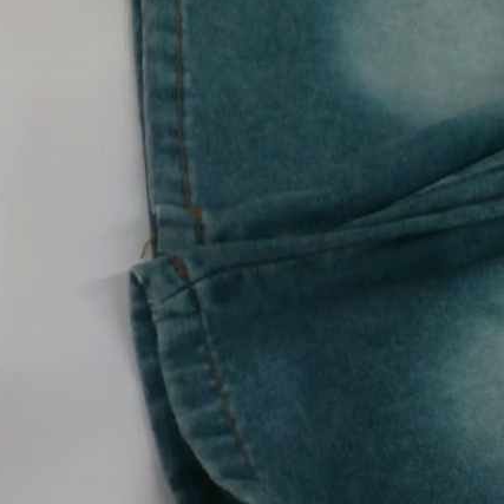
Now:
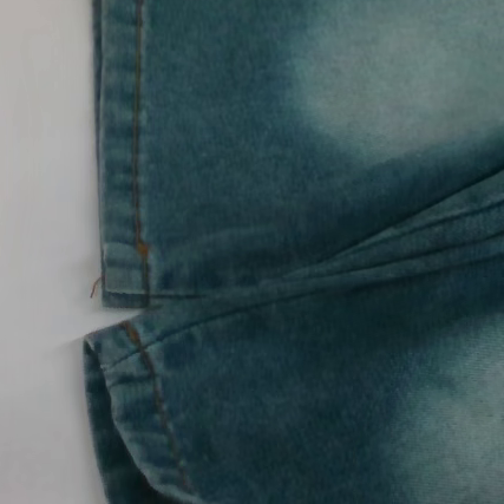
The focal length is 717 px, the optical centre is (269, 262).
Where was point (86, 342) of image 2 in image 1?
[133, 274]
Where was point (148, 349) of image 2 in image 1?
[196, 286]
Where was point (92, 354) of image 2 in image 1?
[139, 286]
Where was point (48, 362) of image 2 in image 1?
[97, 291]
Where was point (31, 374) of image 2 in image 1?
[79, 301]
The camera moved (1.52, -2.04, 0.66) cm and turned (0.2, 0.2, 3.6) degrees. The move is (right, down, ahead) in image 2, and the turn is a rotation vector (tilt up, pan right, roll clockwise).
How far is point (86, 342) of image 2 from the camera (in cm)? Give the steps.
Same point in image 1: (133, 274)
Lens distortion: small
Without the rotation = (133, 274) rotated by (-0.2, -0.2, -3.6) degrees = (131, 285)
Shift in y = 285 - 342 = -57 px
Pixels from centre = 285 - 262 = 23 px
Depth = (focal length * move down - pixels from centre * move ahead) / shift = (717 * (-2.04) - 23 * 0.66) / (-57) = (-1462.68 - 15.18) / (-57) = -1477.86 / (-57) = 25.9 cm
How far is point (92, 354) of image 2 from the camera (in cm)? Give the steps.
Same point in image 1: (139, 286)
Lens distortion: small
Without the rotation = (139, 286) rotated by (-0.2, -0.2, -3.6) degrees = (138, 297)
Shift in y = 297 - 354 = -57 px
Pixels from centre = 297 - 262 = 35 px
Depth = (focal length * move down - pixels from centre * move ahead) / shift = (717 * (-2.04) - 35 * 0.66) / (-57) = (-1462.68 - 23.1) / (-57) = -1485.78 / (-57) = 26.1 cm
